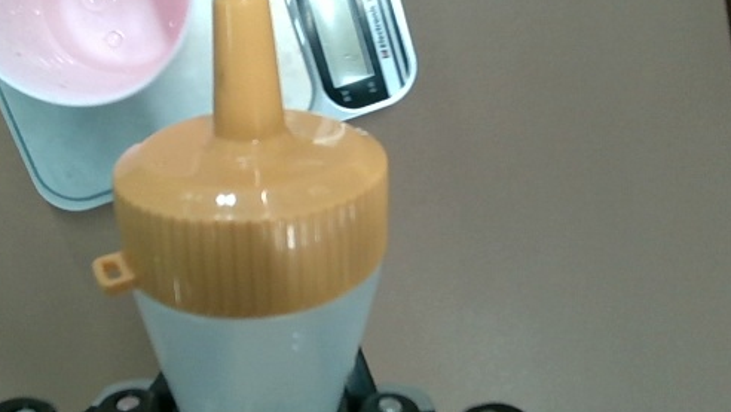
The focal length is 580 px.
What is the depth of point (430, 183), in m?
0.340
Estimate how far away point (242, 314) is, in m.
0.093
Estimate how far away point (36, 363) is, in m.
0.328
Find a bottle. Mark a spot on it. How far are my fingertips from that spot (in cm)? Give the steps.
Where the fingertips would meet: at (276, 359), depth ≈ 16.4 cm
Bottle: at (253, 203), depth ≈ 8.9 cm
Forward = object depth − fingertip depth = 8.9 − 16.4 = -7.5 cm
Right of the fingertips ≈ 0.1 cm
Down from the fingertips ≈ -5.2 cm
Straight-line distance = √(forward² + right² + down²) = √((-7.5)² + 0.1² + (-5.2)²) = 9.1 cm
